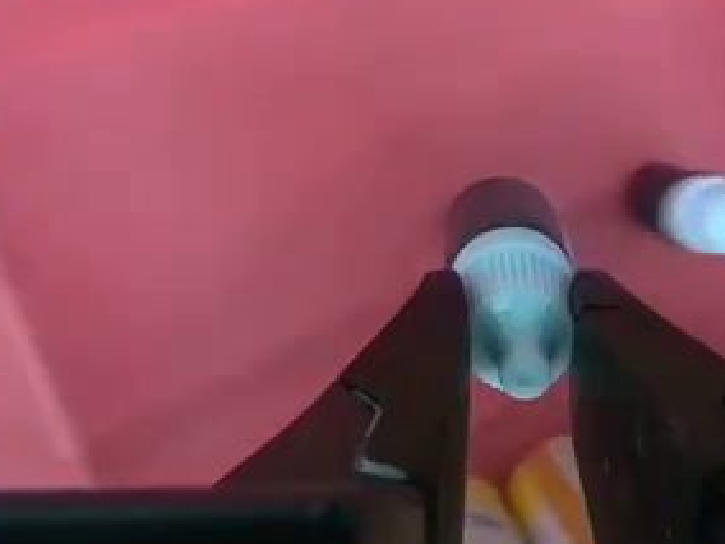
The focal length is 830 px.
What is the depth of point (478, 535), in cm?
18.7
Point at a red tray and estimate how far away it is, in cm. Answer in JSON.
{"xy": [75, 185], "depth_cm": 19.1}
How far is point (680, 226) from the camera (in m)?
0.188
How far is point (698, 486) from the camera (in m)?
0.064
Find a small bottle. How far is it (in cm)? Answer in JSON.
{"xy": [698, 208], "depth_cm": 18.3}
